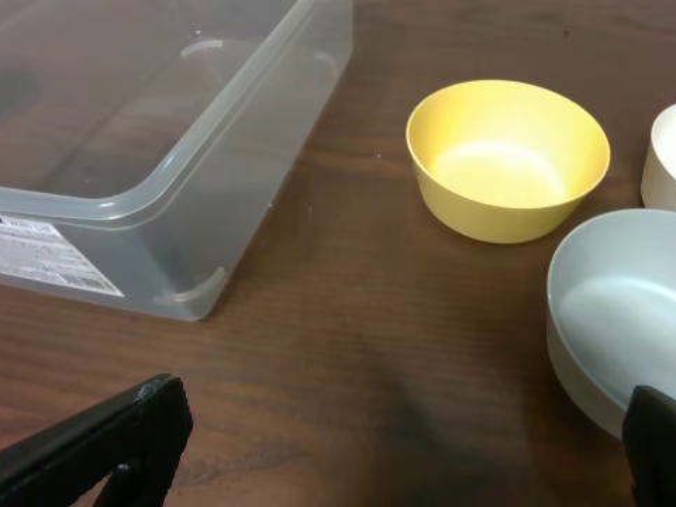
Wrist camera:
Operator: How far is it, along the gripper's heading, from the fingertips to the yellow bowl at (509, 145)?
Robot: That'd be 0.256 meters.
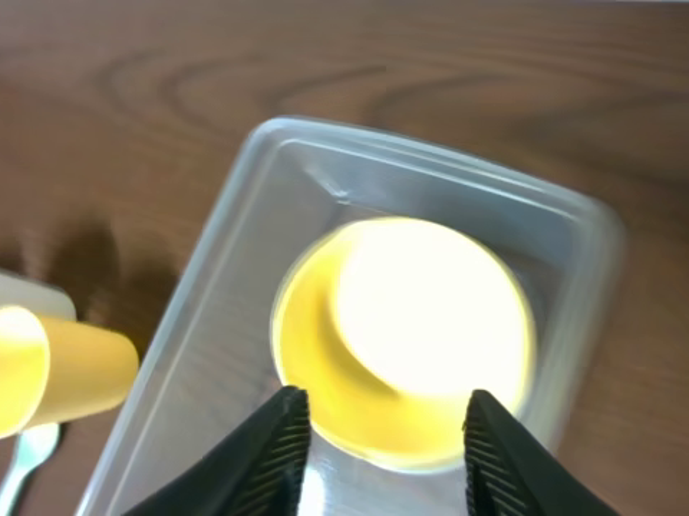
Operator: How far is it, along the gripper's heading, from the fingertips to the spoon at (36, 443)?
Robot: That'd be 0.186 meters.
